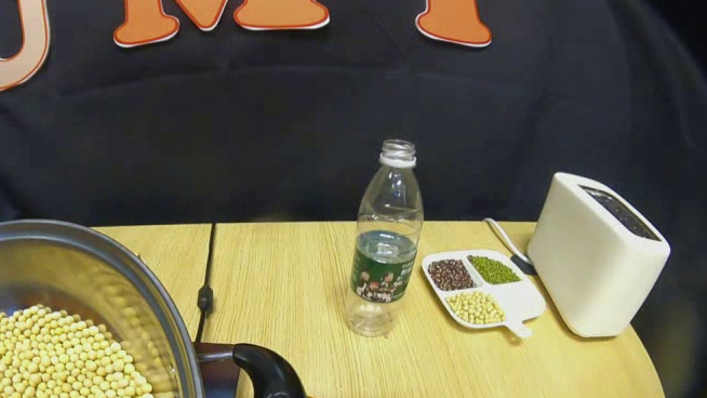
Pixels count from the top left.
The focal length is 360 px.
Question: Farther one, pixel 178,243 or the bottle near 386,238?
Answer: pixel 178,243

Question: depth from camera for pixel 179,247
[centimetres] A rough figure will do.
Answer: About 53 centimetres from the camera.

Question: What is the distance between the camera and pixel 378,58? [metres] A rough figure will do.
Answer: It's roughly 0.59 metres from the lens.

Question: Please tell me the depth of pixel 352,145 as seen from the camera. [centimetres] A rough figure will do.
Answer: It's about 65 centimetres away.

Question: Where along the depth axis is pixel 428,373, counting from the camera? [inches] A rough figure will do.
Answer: Depth: 13 inches.

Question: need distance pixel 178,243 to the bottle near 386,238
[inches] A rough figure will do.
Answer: Straight line: 15 inches.

